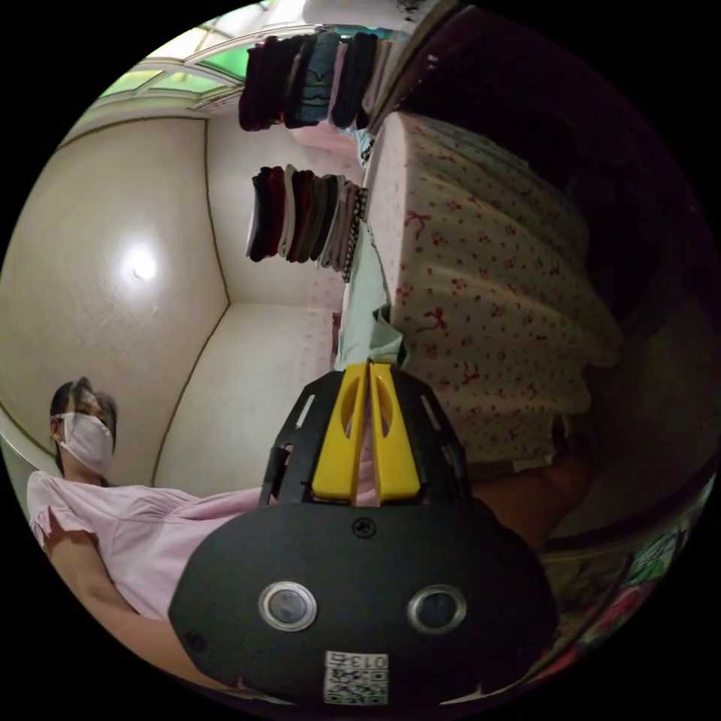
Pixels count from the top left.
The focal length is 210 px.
Depth to pixel 388,525, please.

1.8 in

Depth estimate for pixel 315,368, please.

118.4 in

Which of these is closer to the viewer: pixel 332,552 or pixel 327,335?

pixel 332,552

Camera distance of pixel 402,478?

2.5 in

So how far away from us is pixel 451,530 in this picture?

1.7 in

Give me the range from the camera to pixel 342,535.

1.7 in

